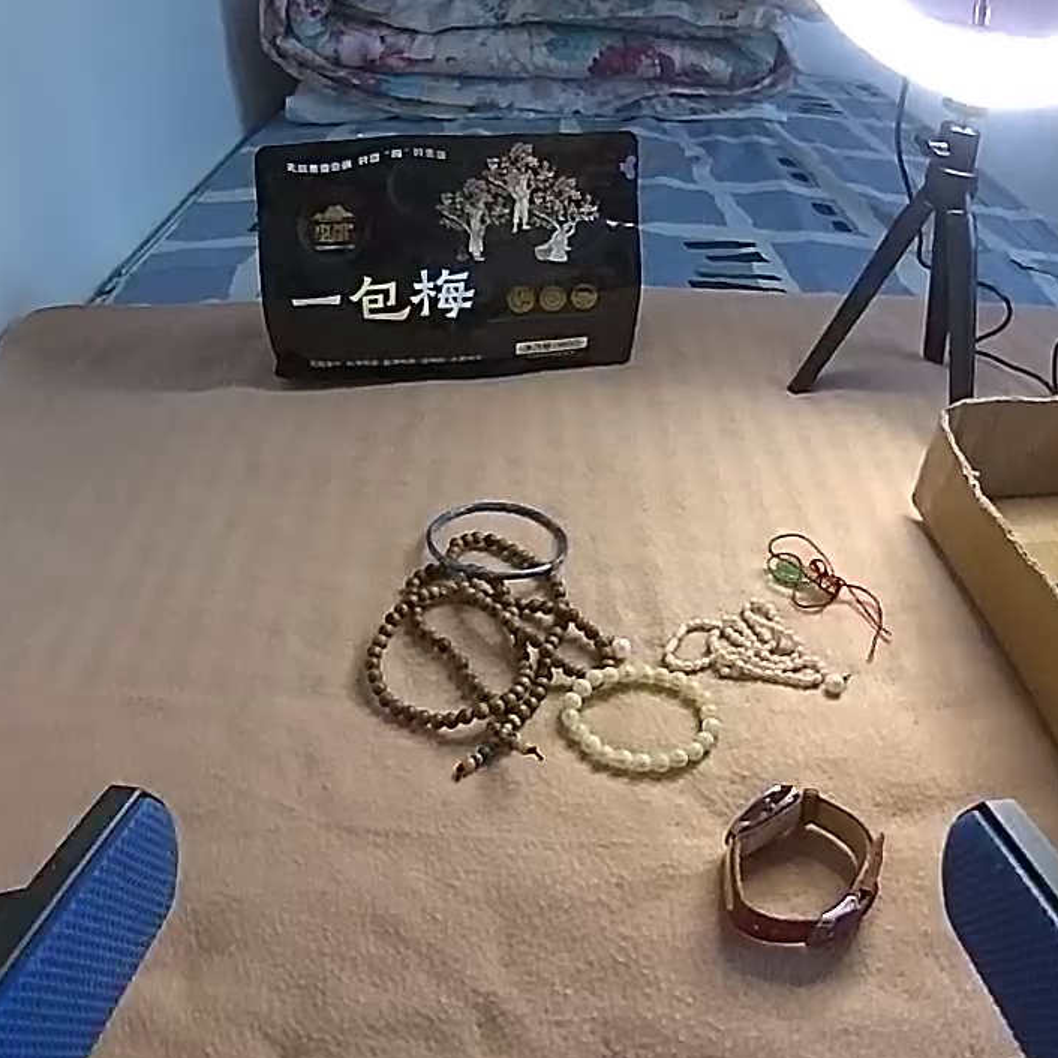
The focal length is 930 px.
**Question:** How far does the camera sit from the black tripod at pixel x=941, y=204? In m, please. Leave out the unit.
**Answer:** 0.488

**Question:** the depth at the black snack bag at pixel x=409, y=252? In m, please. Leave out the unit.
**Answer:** 0.540

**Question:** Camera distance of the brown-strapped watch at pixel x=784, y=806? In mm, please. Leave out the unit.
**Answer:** 319

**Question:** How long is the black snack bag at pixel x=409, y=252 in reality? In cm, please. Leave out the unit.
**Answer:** 23.5

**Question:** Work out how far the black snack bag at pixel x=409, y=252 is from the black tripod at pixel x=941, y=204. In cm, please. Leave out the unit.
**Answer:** 32.3

